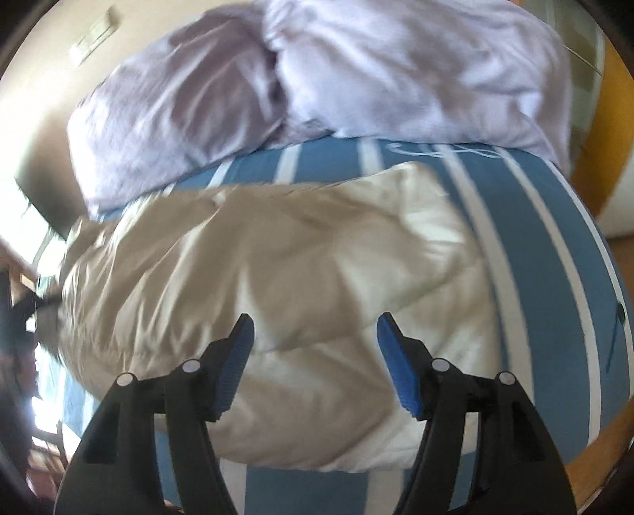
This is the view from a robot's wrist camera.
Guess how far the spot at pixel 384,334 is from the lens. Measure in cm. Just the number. 10
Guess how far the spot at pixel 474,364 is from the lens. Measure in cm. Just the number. 14
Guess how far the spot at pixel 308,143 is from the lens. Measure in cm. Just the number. 40
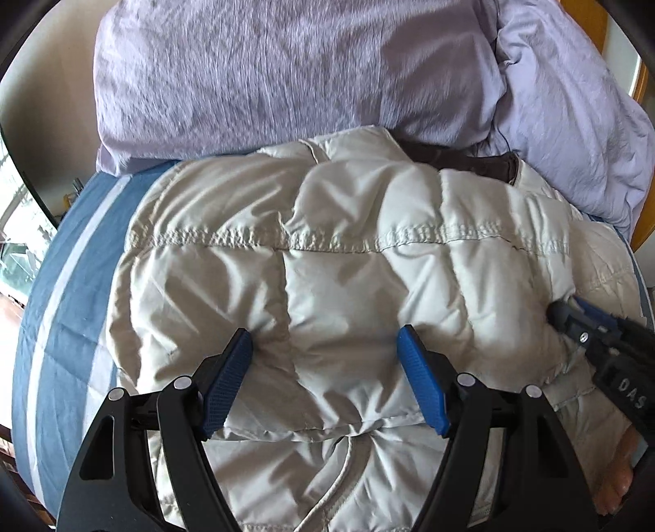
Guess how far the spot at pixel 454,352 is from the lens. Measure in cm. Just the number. 10
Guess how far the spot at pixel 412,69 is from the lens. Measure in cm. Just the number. 19
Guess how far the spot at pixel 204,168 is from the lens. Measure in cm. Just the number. 16
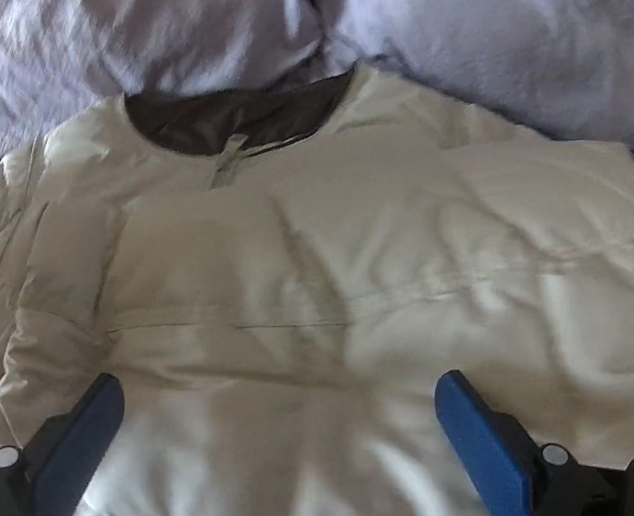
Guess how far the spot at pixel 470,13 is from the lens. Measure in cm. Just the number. 22
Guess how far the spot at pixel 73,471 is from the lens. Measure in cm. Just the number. 7
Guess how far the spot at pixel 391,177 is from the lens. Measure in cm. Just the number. 18
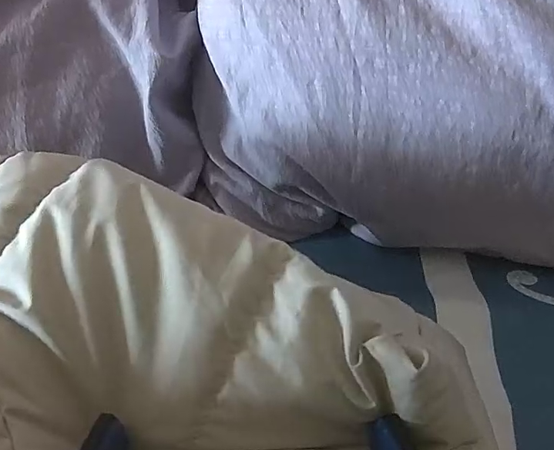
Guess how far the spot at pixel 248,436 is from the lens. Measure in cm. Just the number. 10
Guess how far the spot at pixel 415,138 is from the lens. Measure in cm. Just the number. 21
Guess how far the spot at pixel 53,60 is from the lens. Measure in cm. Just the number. 24
